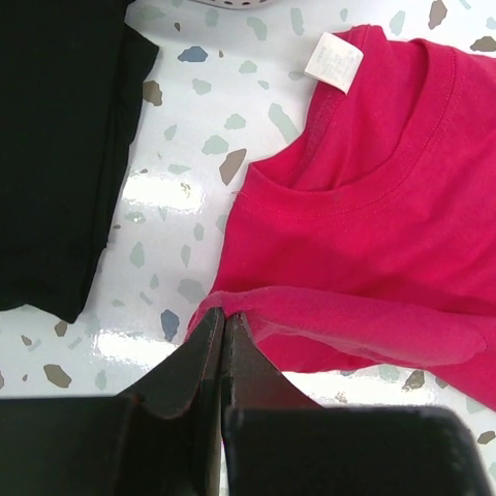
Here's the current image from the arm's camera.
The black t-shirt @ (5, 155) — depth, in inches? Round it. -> 10 inches
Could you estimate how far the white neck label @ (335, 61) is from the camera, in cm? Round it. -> 24 centimeters
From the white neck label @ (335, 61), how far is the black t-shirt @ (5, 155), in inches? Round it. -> 8 inches
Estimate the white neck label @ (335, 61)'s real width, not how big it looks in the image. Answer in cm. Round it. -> 3 centimeters
